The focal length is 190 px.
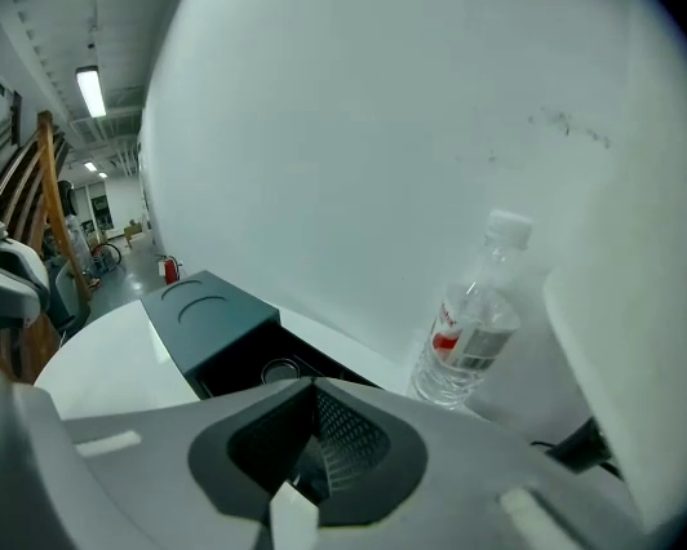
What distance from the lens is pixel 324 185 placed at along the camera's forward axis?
0.24 m

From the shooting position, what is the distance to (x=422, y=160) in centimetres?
16.9

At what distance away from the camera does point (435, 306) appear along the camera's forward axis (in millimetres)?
210

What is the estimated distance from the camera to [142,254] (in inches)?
104.08

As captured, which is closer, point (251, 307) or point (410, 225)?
point (410, 225)

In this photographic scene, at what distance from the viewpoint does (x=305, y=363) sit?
251mm

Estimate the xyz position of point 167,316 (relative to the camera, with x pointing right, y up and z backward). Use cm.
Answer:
(-26.4, -6.2, -22.0)

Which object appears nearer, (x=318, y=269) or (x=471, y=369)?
(x=471, y=369)

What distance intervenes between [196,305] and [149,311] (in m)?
0.09

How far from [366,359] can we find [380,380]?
0.130 ft

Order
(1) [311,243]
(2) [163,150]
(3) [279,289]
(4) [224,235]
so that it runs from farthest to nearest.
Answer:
1. (2) [163,150]
2. (4) [224,235]
3. (3) [279,289]
4. (1) [311,243]

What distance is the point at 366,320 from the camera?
0.923 feet

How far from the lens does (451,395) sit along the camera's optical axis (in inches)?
6.46

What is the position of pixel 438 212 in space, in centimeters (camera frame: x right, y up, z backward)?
(9.2, 6.0, -17.8)

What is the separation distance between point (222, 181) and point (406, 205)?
454 mm

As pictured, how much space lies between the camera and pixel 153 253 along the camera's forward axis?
2684 mm

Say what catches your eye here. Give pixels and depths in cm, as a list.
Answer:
- small round pot (279,372): 22.3 cm
- bottle (474,324): 13.1 cm

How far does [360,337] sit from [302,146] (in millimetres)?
296
